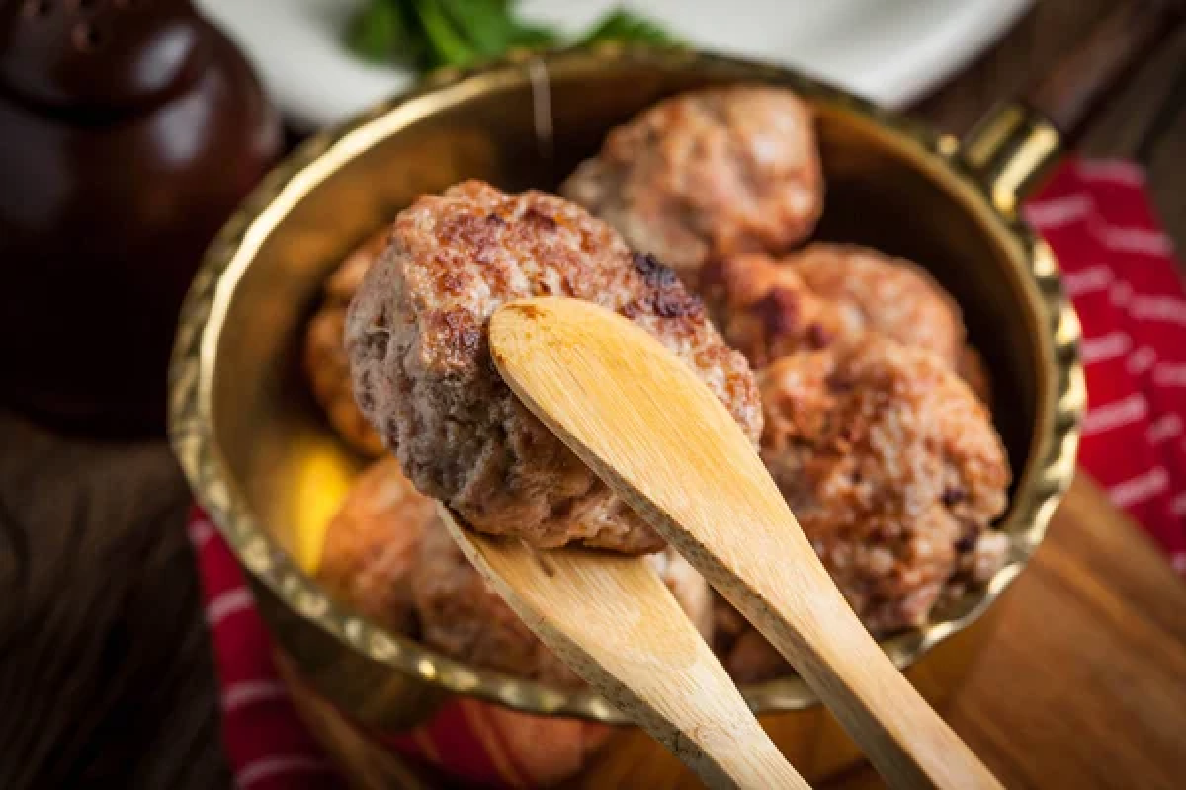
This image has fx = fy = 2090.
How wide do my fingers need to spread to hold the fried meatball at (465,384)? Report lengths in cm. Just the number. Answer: 5.7
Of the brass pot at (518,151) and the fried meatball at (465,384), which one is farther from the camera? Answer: brass pot
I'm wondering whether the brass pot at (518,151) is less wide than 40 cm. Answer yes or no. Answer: Yes.
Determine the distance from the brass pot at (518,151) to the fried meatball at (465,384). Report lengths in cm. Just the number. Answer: 14.7
